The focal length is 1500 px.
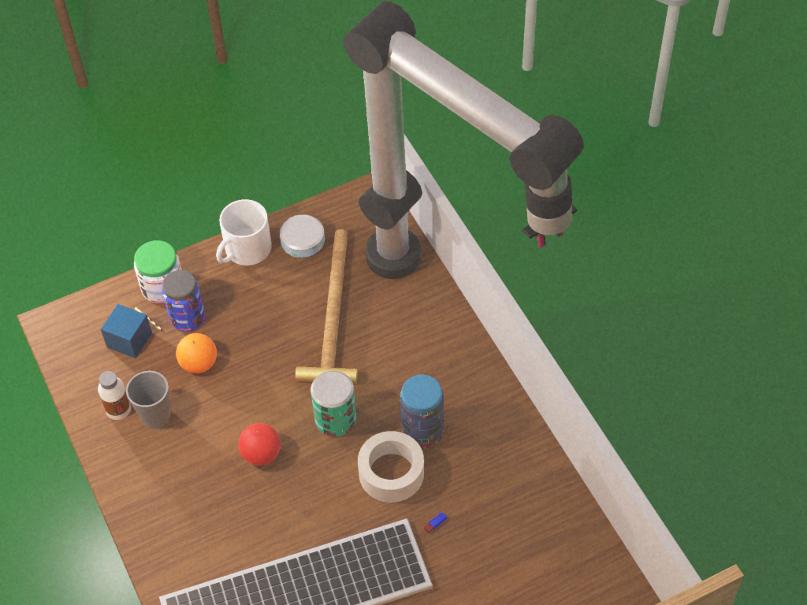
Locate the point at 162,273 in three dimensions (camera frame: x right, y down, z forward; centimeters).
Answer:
(-44.2, -5.3, 275.9)

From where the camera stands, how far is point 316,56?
13.404ft

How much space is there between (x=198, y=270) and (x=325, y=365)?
0.34 metres

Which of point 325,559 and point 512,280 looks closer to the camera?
point 325,559

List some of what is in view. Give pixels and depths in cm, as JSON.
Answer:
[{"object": "hammer", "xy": [331, 317], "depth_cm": 277.7}]

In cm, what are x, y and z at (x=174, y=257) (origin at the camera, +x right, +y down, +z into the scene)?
(-42.2, -8.4, 277.1)

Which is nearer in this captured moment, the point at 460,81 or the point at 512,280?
the point at 460,81

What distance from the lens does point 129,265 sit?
3.70m

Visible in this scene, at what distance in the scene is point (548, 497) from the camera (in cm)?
258.7

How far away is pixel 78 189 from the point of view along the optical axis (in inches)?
151.28

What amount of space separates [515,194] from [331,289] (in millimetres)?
1101

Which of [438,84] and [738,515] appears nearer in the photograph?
[438,84]

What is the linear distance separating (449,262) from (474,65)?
1.35 m

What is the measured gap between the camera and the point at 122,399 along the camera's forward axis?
8.702 ft

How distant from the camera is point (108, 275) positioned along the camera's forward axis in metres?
3.69

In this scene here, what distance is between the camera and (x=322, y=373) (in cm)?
261.0

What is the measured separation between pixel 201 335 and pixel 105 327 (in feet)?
0.58

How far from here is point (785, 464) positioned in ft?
11.01
